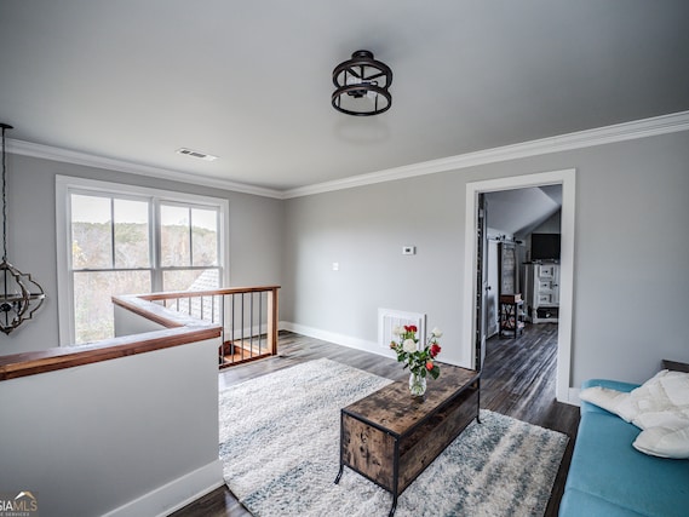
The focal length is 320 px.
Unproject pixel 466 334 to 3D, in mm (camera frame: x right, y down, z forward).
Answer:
(1444, 898, 3701)

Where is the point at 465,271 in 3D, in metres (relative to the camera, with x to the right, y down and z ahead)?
(1.44, 0.16, 3.72)

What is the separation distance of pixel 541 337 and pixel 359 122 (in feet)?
16.9

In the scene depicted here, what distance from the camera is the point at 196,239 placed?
4858mm

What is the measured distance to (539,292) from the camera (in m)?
7.30

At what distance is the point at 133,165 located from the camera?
4.12 meters

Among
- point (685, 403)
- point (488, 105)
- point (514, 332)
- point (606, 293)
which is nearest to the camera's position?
point (685, 403)

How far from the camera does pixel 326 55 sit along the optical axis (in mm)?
1819

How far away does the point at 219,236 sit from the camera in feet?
16.8

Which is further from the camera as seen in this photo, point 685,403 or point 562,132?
point 562,132

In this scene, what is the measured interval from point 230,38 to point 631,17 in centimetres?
197

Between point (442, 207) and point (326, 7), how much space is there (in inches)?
112

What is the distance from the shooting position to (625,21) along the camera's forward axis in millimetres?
1503

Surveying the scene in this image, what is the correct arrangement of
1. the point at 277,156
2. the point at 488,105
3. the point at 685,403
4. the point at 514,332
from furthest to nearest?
the point at 514,332
the point at 277,156
the point at 488,105
the point at 685,403

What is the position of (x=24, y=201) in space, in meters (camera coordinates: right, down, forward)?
(-3.39, -0.60, 3.41)

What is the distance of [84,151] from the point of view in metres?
3.65

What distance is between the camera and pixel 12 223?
11.0 ft

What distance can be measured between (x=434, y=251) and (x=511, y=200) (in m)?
2.17

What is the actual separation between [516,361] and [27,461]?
4785mm

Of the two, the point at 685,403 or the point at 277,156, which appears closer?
the point at 685,403

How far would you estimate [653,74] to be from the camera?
1954mm

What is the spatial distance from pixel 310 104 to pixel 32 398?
7.70 feet

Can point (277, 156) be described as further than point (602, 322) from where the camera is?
Yes
